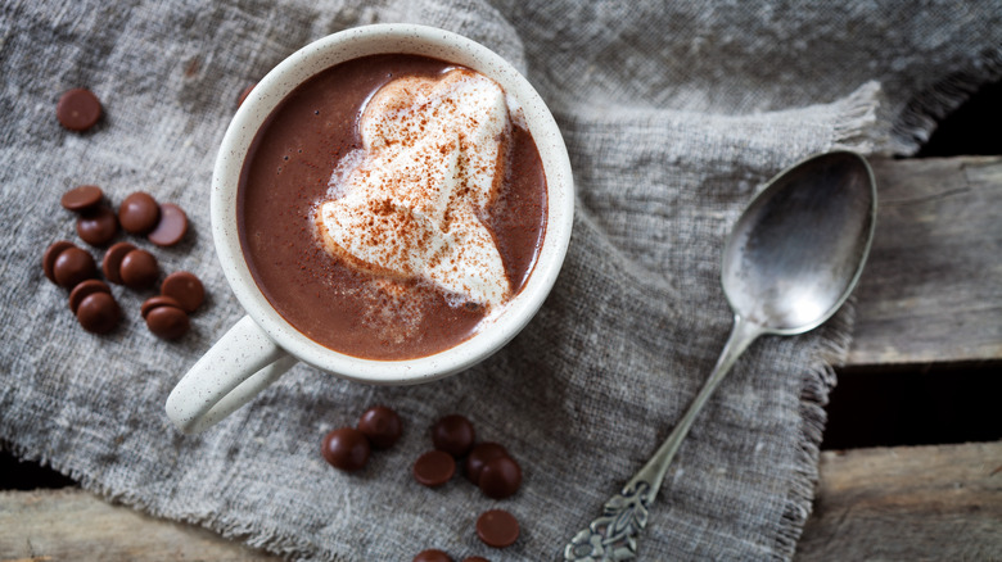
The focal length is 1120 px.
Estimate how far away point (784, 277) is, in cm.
35.2
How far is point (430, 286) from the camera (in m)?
0.280
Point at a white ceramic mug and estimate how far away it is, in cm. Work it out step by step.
Location: (283, 340)
Opposite edges: (183, 429), (510, 67)
Span in the image = sqrt((510 - 183)^2 + (429 - 67)^2) = 488 px
Actual span: about 12.2 cm
Depth = focal length * actual span / span in the image = 1120 * 12.2 / 488 = 28.0 cm
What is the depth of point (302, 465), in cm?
34.2
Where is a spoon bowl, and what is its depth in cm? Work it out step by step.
Location: (802, 244)
Opposite edges: (752, 322), (857, 154)
Span in the image = sqrt((857 - 752)^2 + (322 - 154)^2) = 198 px
Actual span: about 6.2 cm
Depth = focal length * actual span / span in the image = 1120 * 6.2 / 198 = 35.1 cm
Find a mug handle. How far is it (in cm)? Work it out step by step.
Location: (226, 377)
Opposite edges: (174, 422), (271, 340)
Span in the image = sqrt((271 - 174)^2 + (422 - 340)^2) = 127 px
Actual span: about 3.1 cm
Depth = focal length * actual span / span in the image = 1120 * 3.1 / 127 = 27.3 cm
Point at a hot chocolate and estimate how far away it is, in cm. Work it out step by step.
Location: (392, 207)
Opposite edges: (269, 299), (518, 109)
Span in the image = sqrt((518 - 269)^2 + (299 - 109)^2) = 313 px
Actual span: about 7.9 cm
Depth = focal length * actual span / span in the image = 1120 * 7.9 / 313 = 28.3 cm
